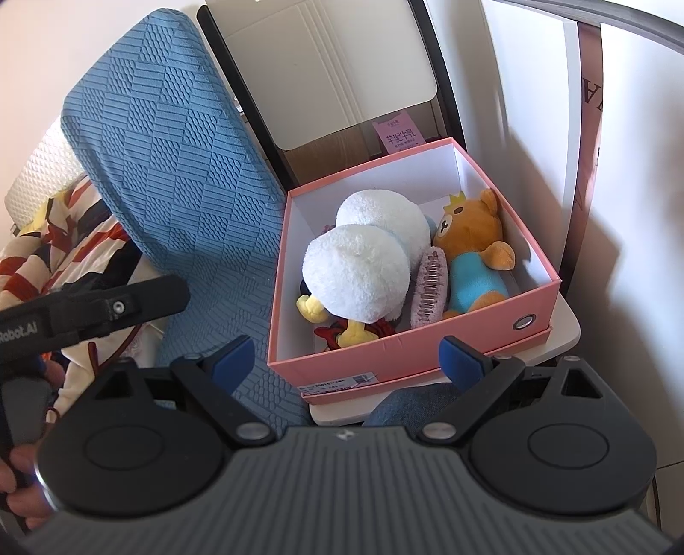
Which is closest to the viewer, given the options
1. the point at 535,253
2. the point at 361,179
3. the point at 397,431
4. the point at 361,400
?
the point at 397,431

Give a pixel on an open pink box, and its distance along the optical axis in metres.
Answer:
[385, 363], 0.297 metres

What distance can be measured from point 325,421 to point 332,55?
19.71 inches

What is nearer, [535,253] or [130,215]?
[535,253]

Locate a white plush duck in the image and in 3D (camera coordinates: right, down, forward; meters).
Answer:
(364,265), at (0.014, -0.014, 0.303)

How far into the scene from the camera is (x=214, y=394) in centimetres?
7.0

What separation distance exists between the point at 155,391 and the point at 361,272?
24.0 cm

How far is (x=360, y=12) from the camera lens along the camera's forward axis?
1.127 feet

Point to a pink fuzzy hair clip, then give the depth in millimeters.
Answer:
(430, 286), 334 millimeters

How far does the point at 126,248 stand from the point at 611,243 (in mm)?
821

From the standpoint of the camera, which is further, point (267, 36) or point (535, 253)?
point (267, 36)

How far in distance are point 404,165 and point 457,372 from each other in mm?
430

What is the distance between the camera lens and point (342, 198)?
51.8cm

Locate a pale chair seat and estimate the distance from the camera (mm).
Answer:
(564, 337), 281 mm

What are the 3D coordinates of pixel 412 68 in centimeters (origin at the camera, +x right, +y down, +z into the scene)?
(9.8, -32.8, 40.7)

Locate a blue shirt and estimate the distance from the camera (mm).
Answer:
(475, 256), 333 mm

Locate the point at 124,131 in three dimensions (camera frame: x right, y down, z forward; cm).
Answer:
(-38.2, -25.3, 39.8)

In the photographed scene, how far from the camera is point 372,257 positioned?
0.995 ft

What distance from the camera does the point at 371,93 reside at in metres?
0.434

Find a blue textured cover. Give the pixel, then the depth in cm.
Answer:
(171,171), 45.5 cm

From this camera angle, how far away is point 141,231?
550 millimetres

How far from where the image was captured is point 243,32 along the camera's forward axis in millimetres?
349

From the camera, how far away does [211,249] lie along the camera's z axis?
1.895 ft
